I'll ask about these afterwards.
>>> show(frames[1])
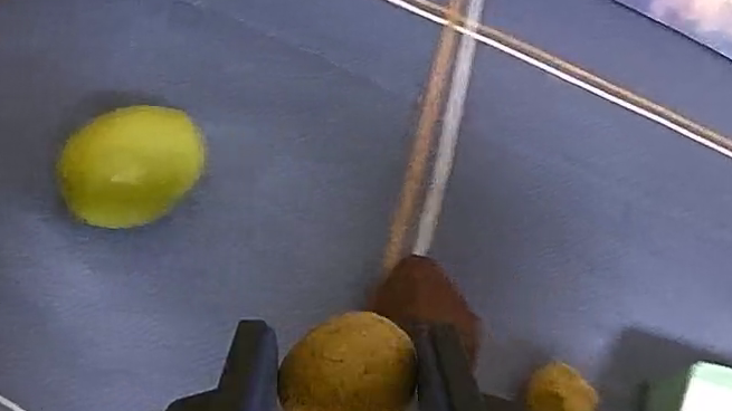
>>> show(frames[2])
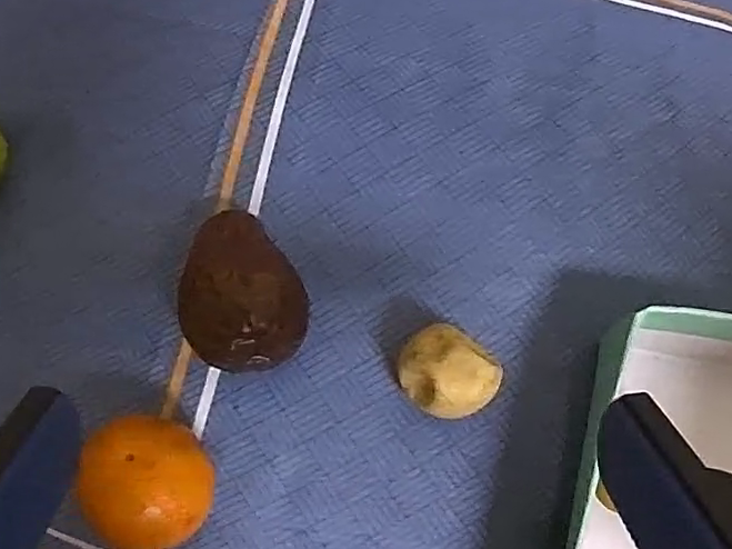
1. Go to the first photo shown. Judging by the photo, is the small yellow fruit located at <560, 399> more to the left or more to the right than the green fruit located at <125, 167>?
Right
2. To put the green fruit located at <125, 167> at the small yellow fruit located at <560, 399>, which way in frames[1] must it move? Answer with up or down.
Down
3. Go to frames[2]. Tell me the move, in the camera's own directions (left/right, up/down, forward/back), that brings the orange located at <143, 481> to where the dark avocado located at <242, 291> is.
2.2 centimetres to the right, 4.4 centimetres up, 2.0 centimetres forward
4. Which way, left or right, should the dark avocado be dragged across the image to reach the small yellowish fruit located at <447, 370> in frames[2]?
Right
